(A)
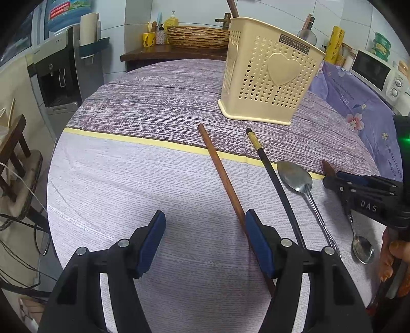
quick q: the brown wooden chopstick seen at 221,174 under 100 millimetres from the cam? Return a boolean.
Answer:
False
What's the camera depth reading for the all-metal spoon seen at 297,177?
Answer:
Somewhere near 161 millimetres.
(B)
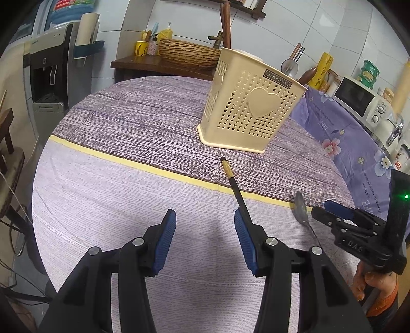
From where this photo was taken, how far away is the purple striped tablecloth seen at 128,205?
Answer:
The camera is 148 millimetres from the purple striped tablecloth seen at 128,205.
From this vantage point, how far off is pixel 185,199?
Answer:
I'd say 176 millimetres.
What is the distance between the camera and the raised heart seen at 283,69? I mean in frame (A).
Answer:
Approximately 161 millimetres.
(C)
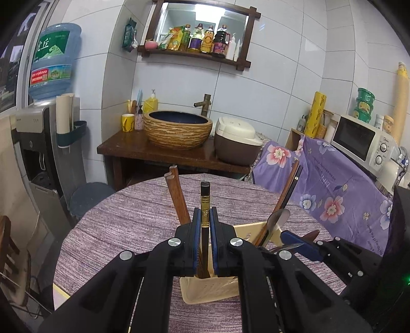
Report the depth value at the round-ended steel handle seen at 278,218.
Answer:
199 millimetres, roughly.
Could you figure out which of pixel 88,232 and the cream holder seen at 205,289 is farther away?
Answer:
I think pixel 88,232.
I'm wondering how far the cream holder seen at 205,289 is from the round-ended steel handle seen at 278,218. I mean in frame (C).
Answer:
approx 138 millimetres
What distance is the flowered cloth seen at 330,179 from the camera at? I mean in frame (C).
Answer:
695 millimetres from the camera.
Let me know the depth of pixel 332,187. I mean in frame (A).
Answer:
About 162 millimetres from the camera.
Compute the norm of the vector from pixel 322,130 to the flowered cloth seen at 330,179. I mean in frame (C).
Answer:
They're about 427 millimetres apart.
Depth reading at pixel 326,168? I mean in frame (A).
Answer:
Depth: 188 millimetres.
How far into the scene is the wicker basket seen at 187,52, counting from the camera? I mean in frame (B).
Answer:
Close to 603 millimetres.
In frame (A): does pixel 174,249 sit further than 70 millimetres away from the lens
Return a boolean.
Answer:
True
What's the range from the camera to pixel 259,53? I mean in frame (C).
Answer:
About 846 millimetres.
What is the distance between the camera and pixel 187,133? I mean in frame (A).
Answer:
196 millimetres, roughly.
